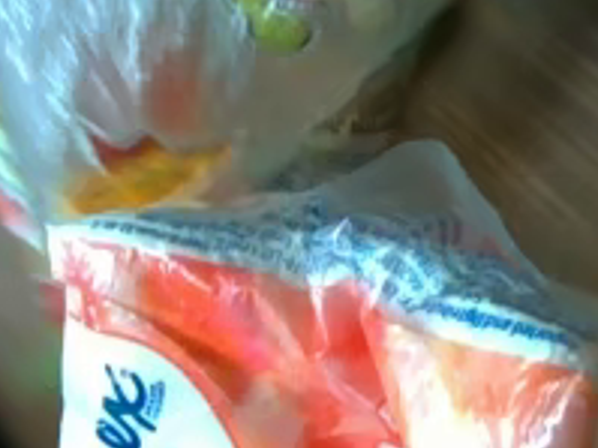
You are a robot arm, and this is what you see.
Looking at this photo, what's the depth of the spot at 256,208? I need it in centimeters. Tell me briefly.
Relative to the camera, the spot at 256,208 sits at a depth of 10.6 cm.
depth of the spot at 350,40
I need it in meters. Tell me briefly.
The camera is separated from the spot at 350,40 by 0.110 m.
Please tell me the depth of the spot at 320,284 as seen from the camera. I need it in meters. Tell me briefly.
The spot at 320,284 sits 0.095 m from the camera.
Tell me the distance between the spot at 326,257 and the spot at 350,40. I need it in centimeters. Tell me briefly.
From the spot at 326,257 to the spot at 350,40 it is 2.8 cm.
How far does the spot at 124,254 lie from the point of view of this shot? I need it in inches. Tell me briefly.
Measured from the camera, the spot at 124,254 is 4.1 in away.
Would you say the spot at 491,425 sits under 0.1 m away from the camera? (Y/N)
Y
